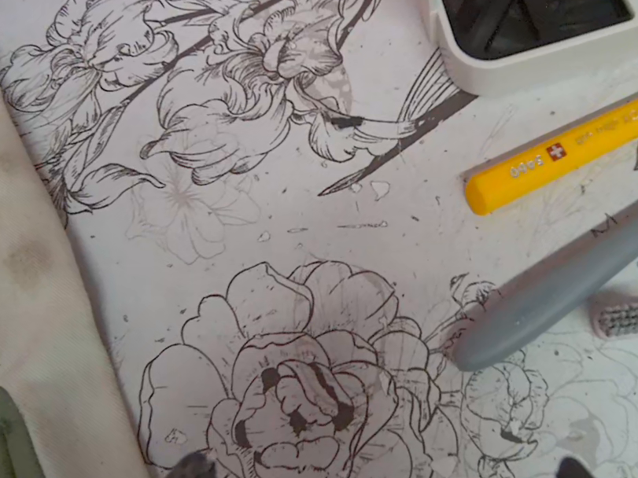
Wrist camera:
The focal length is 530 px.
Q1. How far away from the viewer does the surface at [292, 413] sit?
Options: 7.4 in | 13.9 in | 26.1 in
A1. 7.4 in

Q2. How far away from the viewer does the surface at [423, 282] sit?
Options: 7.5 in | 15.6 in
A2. 7.5 in

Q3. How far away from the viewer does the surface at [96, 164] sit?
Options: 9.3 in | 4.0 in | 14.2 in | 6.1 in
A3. 9.3 in

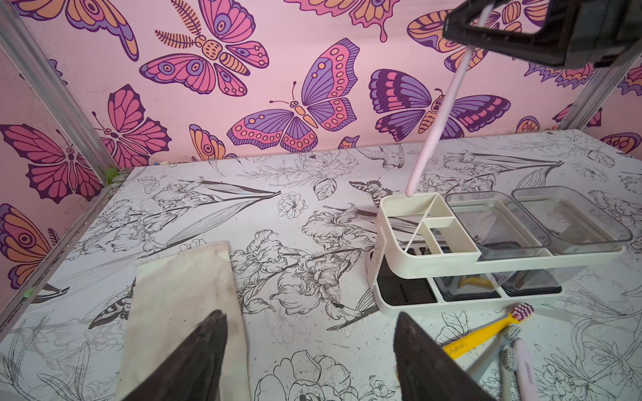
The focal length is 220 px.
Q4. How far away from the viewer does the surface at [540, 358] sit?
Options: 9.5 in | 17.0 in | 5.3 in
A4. 9.5 in

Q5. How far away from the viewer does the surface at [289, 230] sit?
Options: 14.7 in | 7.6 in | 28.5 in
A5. 14.7 in

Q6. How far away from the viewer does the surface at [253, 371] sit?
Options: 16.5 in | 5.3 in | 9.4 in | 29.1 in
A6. 9.4 in

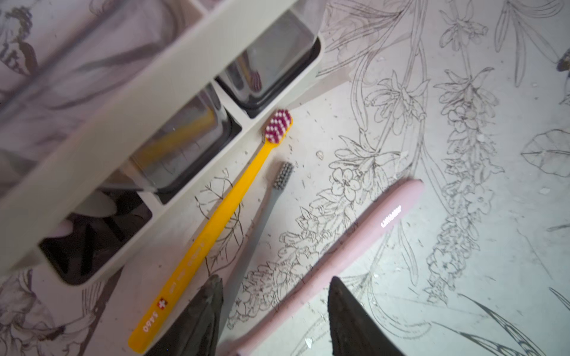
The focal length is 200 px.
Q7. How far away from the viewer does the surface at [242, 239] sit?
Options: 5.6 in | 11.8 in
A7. 5.6 in

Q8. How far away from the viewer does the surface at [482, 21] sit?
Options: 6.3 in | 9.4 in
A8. 6.3 in

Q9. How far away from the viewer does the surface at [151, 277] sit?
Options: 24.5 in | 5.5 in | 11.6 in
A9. 5.5 in

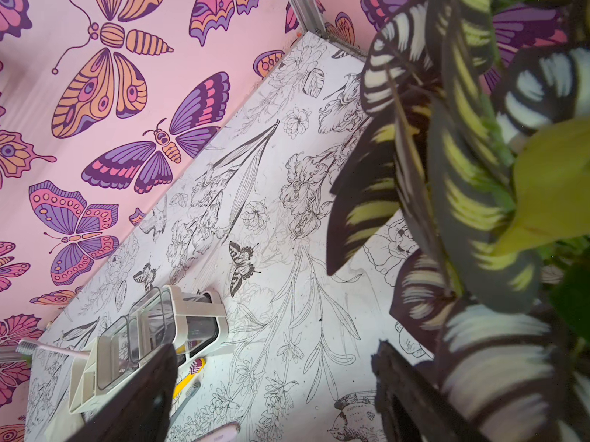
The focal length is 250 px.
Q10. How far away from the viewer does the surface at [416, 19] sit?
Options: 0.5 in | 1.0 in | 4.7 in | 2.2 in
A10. 4.7 in

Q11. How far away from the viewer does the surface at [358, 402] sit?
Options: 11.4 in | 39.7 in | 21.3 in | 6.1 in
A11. 11.4 in

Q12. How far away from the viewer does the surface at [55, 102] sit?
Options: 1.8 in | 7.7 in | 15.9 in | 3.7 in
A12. 15.9 in

